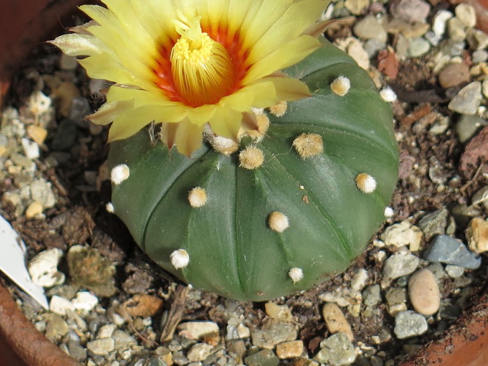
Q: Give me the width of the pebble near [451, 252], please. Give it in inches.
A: 0.2
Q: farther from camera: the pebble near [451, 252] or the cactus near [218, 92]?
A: pebble
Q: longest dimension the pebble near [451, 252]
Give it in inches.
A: 0.4
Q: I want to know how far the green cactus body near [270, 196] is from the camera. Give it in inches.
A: 7.1
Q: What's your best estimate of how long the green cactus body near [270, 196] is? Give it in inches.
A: 1.8
